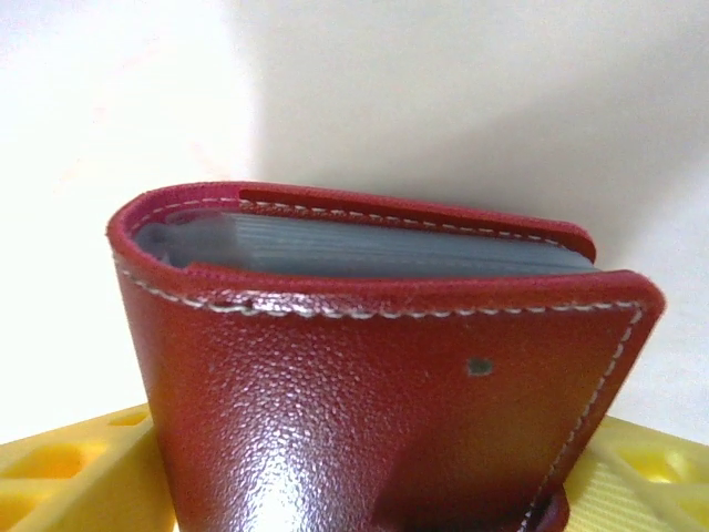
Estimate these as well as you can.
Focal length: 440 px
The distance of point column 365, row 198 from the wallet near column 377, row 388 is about 3.0 cm.
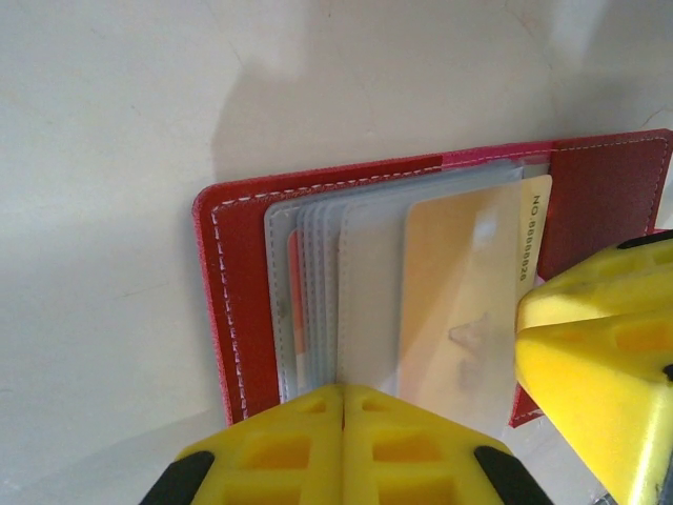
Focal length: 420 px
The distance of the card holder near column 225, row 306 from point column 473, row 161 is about 6.9 cm.
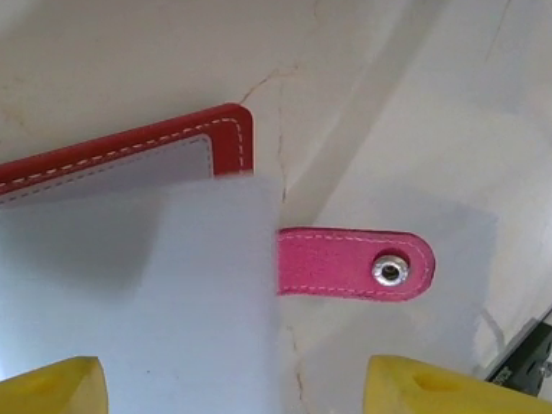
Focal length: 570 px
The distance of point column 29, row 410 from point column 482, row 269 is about 27.0 cm.
